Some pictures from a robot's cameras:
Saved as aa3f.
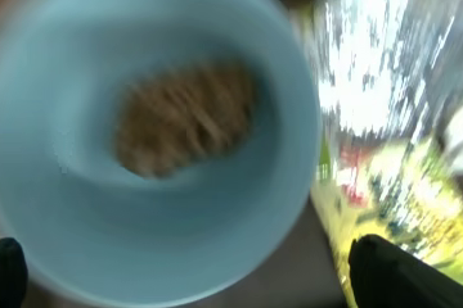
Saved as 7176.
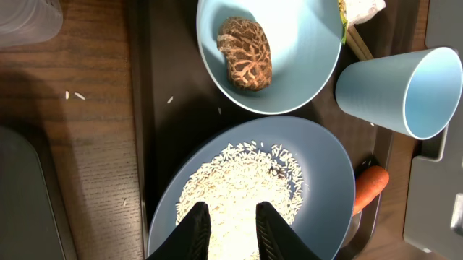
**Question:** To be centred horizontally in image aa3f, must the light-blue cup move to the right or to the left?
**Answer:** right

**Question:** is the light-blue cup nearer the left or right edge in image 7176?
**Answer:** right

